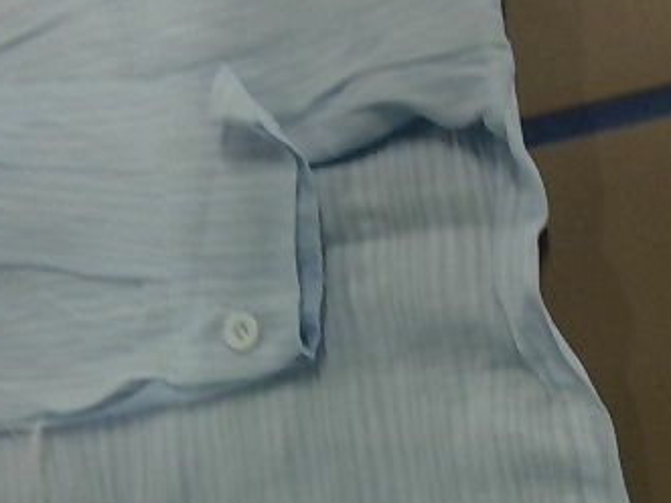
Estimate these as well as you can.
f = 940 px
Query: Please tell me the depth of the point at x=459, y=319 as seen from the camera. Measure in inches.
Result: 11.4 in
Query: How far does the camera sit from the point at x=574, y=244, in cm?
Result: 28.7 cm
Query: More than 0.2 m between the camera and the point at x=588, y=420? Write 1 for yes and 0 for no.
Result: 1
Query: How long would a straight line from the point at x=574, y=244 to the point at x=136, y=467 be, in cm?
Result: 16.6 cm
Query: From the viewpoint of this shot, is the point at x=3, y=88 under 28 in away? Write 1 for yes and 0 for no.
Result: 1
